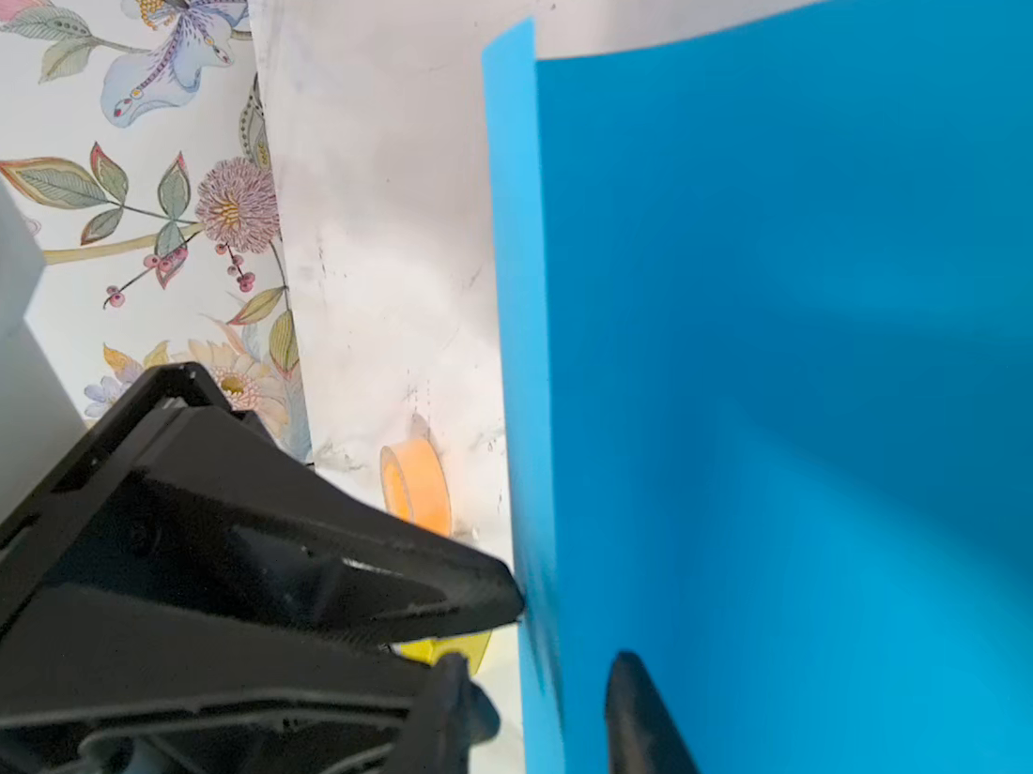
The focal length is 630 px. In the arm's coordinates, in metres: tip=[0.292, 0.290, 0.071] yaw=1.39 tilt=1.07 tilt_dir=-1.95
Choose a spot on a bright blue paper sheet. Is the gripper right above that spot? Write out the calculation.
Bright blue paper sheet: pixel (1025, 657)
Where the gripper would land: (788, 560)
Offset right in the picture ≈ 0.039 m
Offset up in the picture ≈ 0.009 m, after correcting for the viewing angle (in raw pixels, the point is below the landing spot)
Picture right, in the arm's axes = (cos(yaw), sin(yaw)) = (cos(1.39), sin(1.39)) = (0.180, 0.984)
Picture up, in the arm's axes = (-sin(yaw), cos(yaw)) = (-0.984, 0.180)
Move = offset right · picture right + offset up · picture up = 0.039 · (0.180, 0.984) + 0.009 · (-0.984, 0.180) = (-0.002, 0.040) m
Goal = tip + move = (0.292, 0.290) + (-0.002, 0.040) = (0.290, 0.330) m
Length of the move = √((-0.002)² + 0.040²) = 0.040 m
Lined up (within 0.02 m)? 0.040 ≥ 0.02, so no
